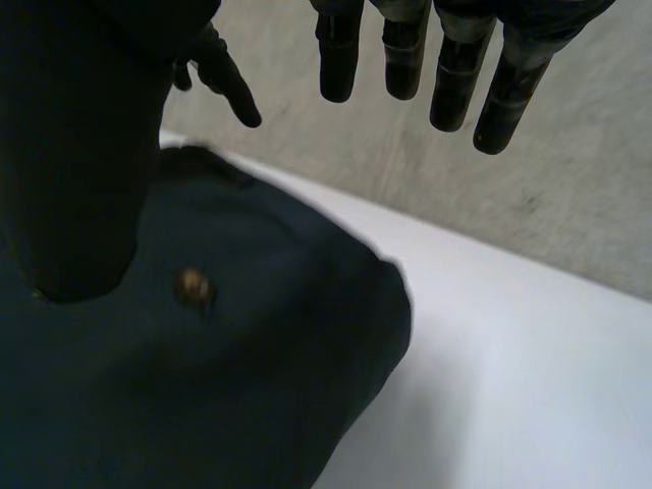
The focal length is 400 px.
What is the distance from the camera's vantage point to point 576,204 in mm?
518

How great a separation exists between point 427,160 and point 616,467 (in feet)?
1.46

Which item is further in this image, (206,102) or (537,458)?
(206,102)

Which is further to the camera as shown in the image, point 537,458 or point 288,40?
point 288,40

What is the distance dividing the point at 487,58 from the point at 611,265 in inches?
12.40

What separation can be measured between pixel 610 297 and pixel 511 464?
39.3 cm

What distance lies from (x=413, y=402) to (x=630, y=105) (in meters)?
0.46

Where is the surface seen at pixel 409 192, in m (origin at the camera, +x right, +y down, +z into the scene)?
(0.134, -0.076, 0.623)

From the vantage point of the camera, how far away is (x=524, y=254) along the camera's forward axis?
1.851ft

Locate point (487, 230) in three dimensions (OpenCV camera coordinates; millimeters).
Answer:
(239, -15, 580)

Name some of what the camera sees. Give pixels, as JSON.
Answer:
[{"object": "cloth", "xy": [205, 409]}, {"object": "small brass button", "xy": [192, 286]}]

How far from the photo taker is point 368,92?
617 mm

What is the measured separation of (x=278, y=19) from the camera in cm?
66.0

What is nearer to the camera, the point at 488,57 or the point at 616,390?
the point at 616,390

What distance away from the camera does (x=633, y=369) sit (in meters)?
0.34

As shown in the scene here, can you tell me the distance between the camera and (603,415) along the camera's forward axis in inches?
10.77

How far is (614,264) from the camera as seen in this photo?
51.3 centimetres

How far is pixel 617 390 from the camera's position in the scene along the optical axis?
306 millimetres
